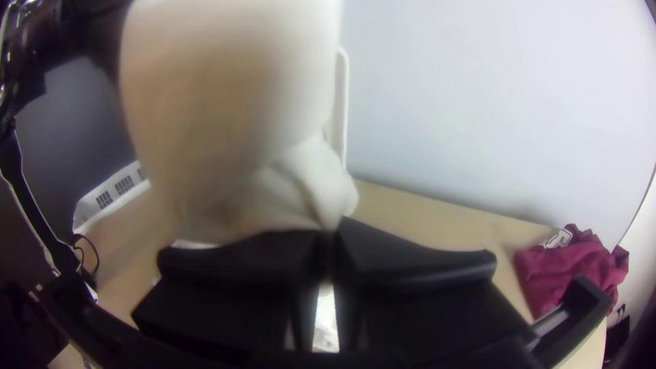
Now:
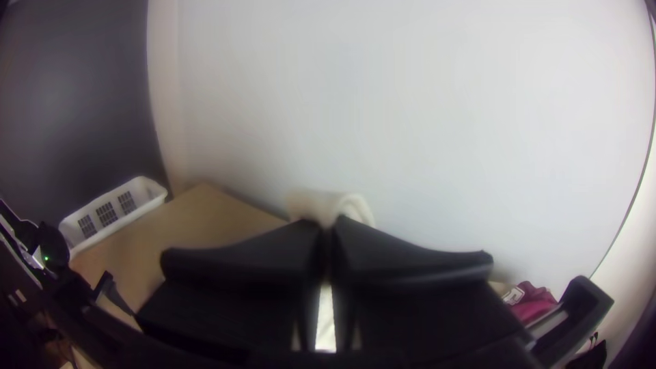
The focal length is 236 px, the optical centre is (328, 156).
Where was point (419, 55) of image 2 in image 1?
out of view
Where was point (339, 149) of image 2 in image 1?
[369, 86]
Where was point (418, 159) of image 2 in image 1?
[453, 89]
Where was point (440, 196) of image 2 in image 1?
[478, 130]
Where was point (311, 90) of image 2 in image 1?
[336, 28]
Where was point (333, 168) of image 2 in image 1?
[363, 107]
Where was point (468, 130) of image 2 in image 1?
[500, 56]
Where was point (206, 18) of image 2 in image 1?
out of view
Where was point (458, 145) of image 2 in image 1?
[491, 72]
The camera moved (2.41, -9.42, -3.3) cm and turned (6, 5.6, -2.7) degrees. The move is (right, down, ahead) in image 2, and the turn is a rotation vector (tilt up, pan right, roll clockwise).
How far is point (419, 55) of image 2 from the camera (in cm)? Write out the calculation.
Match in image 1: out of view, so can't triangulate
Depth ≈ 44.1 cm
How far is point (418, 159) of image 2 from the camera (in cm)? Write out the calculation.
Match in image 1: (453, 89)
Lens distortion: too large to triangulate
Depth ≈ 52.6 cm
